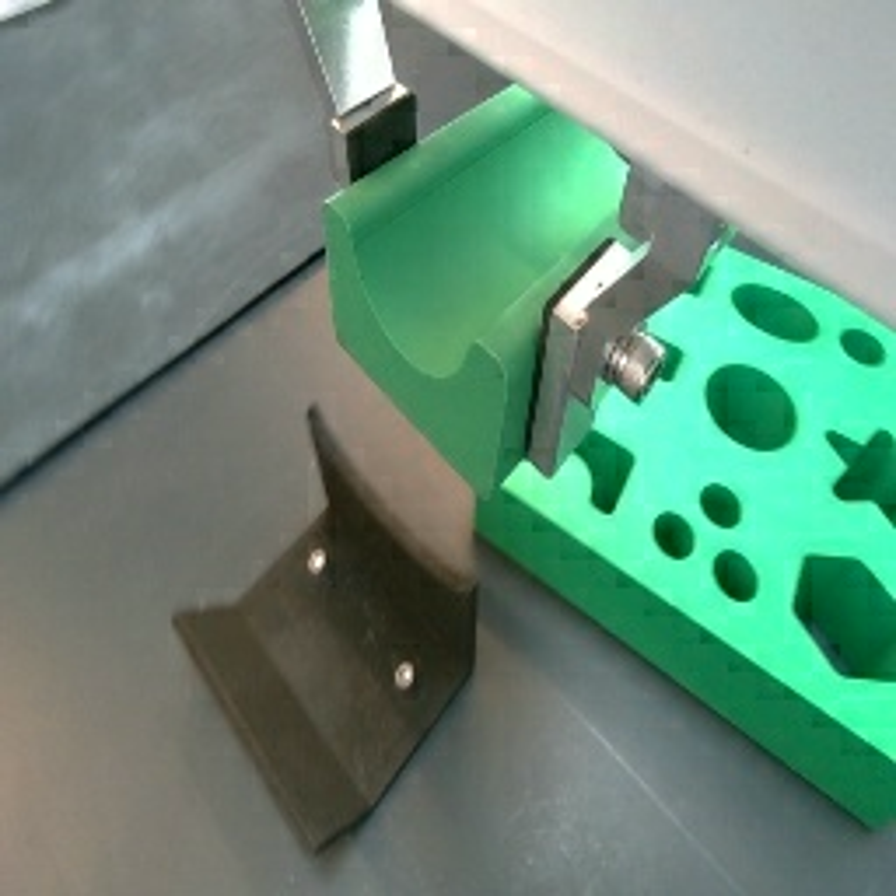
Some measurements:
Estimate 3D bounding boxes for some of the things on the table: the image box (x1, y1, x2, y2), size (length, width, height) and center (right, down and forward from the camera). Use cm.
black metal bracket: [175, 410, 476, 850]; [11.7, 10.3, 6.0]; [-6.4, 7.2, 27.9] cm

